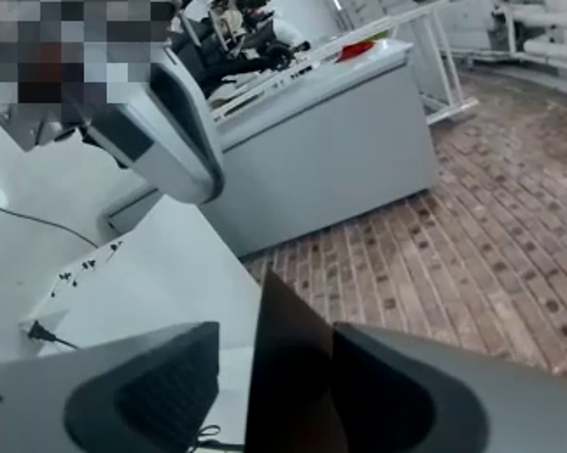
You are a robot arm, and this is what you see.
Of point (168, 320) and point (455, 16), the one nearer the lens is point (168, 320).
Of point (328, 287) and point (107, 154), the one nearer the lens is point (328, 287).
In the real scene, point (231, 238) and point (308, 221) are separated by 0.37 meters, point to point.
Measured point to point, point (240, 242) and point (107, 154) are 0.90 meters apart.
Relative to the camera, point (308, 221) sits at a depth of 1.11 meters.
